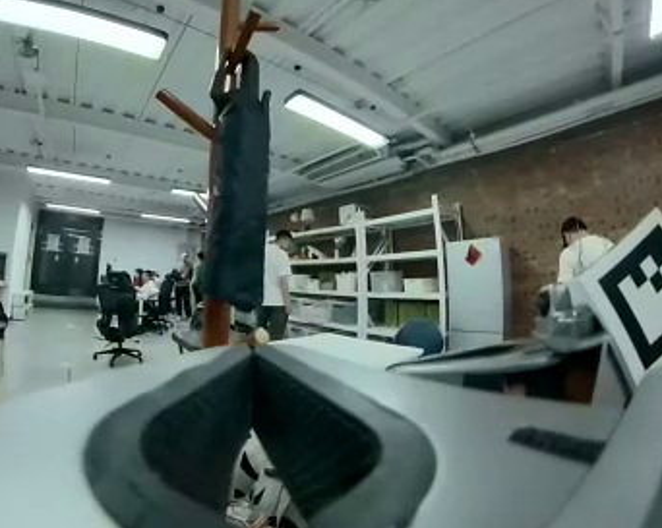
**Question:** Does the spot at (x=306, y=322) sit beyond the 2.2 m mark from the camera? (Y/N)
**Answer:** Y.

**Question:** Between the spot at (x=163, y=122) and the spot at (x=380, y=2), how far is it? Give it in metres. Digits only.
**Answer:** 2.39

**Question:** I want the one farther from the camera, the spot at (x=459, y=327) or the spot at (x=184, y=184).
**Answer:** spot at (x=184, y=184)

